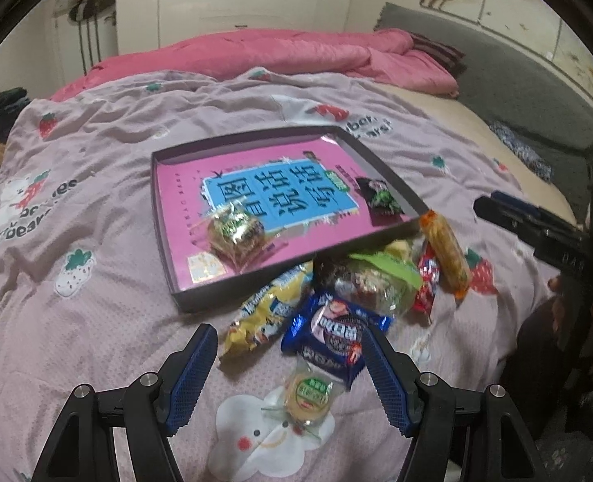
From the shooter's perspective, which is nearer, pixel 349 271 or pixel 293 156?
pixel 349 271

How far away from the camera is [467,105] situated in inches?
45.64

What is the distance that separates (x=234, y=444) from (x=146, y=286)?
0.15m

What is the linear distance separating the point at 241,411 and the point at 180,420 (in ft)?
0.36

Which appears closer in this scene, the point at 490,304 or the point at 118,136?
the point at 490,304

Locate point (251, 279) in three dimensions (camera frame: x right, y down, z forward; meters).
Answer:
(-0.036, 0.031, 0.200)

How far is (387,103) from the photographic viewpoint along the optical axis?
556mm

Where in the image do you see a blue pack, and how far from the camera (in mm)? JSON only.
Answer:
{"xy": [333, 338], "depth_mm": 183}

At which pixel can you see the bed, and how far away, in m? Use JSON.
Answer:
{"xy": [104, 244], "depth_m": 0.225}

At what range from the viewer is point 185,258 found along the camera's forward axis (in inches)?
8.82

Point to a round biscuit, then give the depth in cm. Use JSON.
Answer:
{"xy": [309, 395], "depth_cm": 15.2}

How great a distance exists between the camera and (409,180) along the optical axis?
37.0 centimetres

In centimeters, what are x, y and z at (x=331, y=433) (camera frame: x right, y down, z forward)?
(2.7, 14.3, 14.8)

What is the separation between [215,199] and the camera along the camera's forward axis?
28.3 centimetres

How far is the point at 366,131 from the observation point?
1.448 feet

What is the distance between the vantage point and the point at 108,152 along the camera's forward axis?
30.2 centimetres

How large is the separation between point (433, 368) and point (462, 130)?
2.801 ft

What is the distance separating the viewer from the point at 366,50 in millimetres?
841

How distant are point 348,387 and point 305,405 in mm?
44

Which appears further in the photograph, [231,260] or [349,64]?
[349,64]

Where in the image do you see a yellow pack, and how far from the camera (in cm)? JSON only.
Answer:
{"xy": [265, 313], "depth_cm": 18.6}

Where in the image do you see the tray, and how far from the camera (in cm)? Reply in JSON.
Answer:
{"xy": [291, 261], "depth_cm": 20.8}
